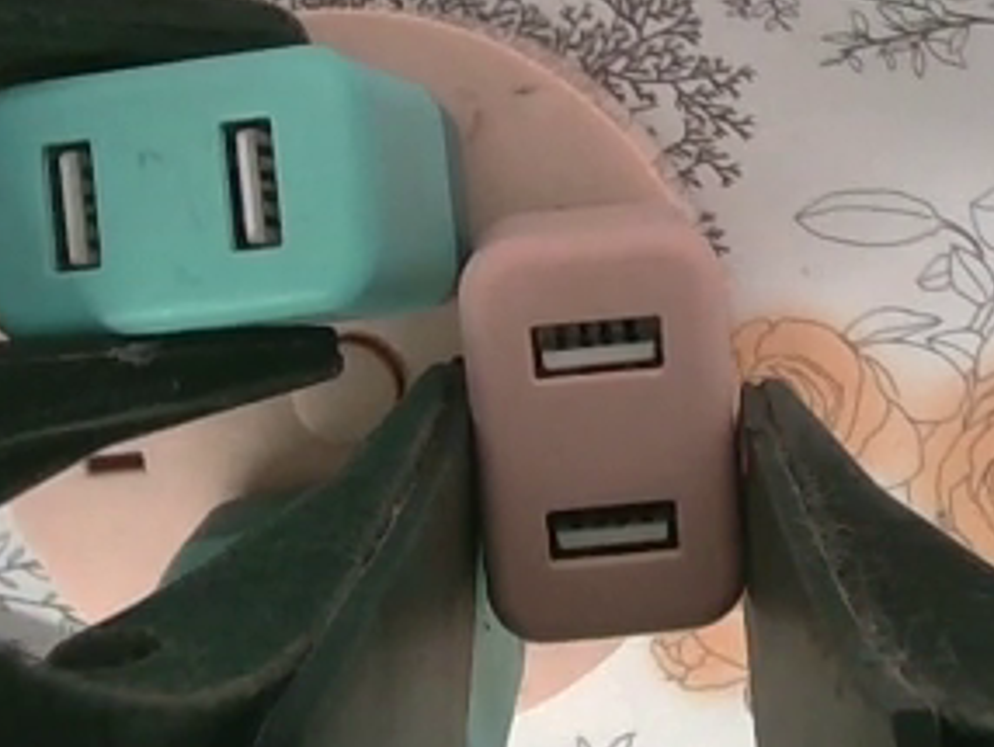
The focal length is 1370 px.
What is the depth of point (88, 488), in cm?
18.2
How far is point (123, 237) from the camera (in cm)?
13.1
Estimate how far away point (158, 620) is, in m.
0.08
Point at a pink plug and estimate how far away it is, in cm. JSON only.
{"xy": [603, 359], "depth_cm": 13.2}
